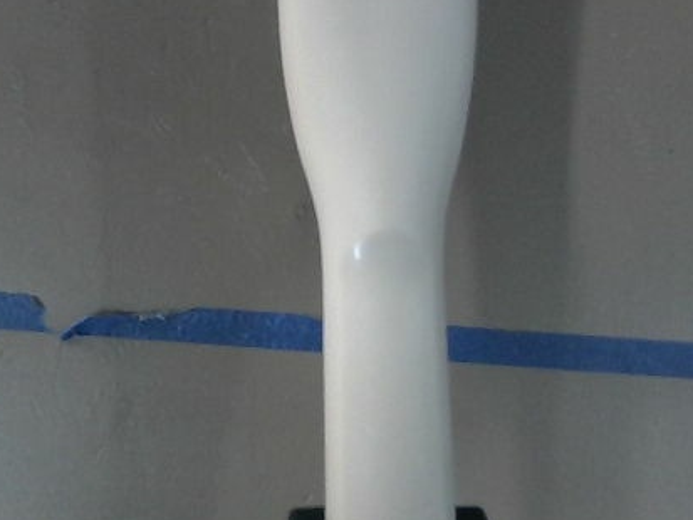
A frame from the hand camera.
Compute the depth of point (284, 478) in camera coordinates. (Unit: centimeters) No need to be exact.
21 cm.
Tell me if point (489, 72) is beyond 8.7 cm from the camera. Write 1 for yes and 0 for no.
1
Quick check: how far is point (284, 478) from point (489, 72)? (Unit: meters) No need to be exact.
0.12 m.
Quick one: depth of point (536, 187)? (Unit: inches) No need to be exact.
8 in.
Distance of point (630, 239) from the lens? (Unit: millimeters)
210 mm.
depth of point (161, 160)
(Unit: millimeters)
204 mm.
